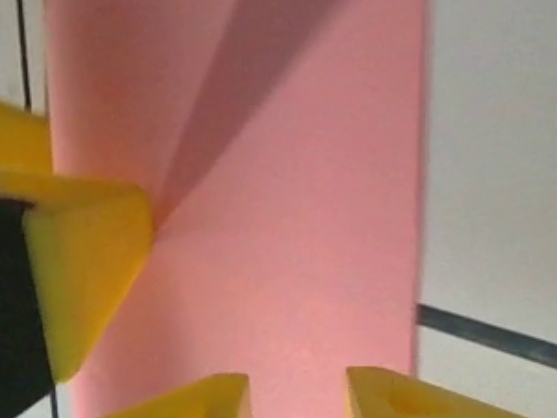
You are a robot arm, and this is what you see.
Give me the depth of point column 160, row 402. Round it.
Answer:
3 inches
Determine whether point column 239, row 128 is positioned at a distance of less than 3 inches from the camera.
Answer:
no
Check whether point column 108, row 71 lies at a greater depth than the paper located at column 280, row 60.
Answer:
yes
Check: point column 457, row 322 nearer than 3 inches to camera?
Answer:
no
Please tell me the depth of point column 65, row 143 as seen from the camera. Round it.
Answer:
8 inches
